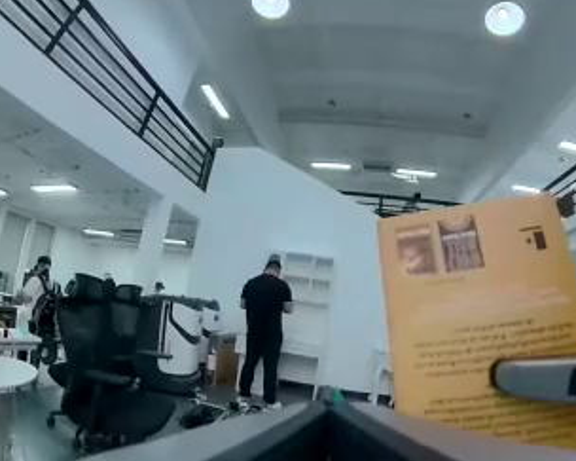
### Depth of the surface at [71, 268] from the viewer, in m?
6.737m from the camera.

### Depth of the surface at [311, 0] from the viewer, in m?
4.205m from the camera.

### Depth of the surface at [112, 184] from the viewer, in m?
4.123m from the camera.

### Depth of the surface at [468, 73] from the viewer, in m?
4.737m from the camera.

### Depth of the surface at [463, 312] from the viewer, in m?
0.184m from the camera.

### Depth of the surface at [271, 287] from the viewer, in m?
2.924m from the camera.

